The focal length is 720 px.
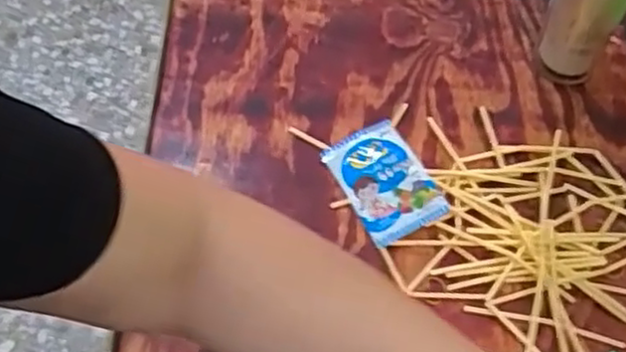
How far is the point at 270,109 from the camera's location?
0.652 m

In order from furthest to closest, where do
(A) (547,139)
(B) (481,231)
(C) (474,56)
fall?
(C) (474,56)
(A) (547,139)
(B) (481,231)

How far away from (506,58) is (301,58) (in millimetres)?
198

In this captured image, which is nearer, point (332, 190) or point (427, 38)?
point (332, 190)

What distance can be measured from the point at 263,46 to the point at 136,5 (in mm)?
998

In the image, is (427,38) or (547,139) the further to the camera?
(427,38)

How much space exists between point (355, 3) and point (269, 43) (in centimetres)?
10.1

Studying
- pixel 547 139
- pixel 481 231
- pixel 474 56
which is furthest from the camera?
pixel 474 56

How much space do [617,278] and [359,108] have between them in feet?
0.870

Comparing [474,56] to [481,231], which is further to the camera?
[474,56]

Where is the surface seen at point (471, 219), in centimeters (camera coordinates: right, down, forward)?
(12.8, 3.5, 57.0)

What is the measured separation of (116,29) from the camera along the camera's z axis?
1.571 meters

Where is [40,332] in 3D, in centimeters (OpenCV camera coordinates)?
(-42.9, 24.9, 119.1)

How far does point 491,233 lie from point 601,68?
23.9 centimetres

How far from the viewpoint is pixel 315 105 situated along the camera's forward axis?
0.658 m

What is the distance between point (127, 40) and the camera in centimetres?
155.5

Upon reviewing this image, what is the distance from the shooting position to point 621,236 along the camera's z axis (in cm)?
57.1

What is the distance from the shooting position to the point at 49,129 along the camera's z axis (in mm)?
331

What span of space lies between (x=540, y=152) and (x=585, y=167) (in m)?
0.043

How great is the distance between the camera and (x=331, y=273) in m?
0.363

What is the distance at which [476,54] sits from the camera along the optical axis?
688 mm

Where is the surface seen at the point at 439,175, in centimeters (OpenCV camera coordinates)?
(10.6, 0.0, 59.4)

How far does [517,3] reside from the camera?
2.390 ft
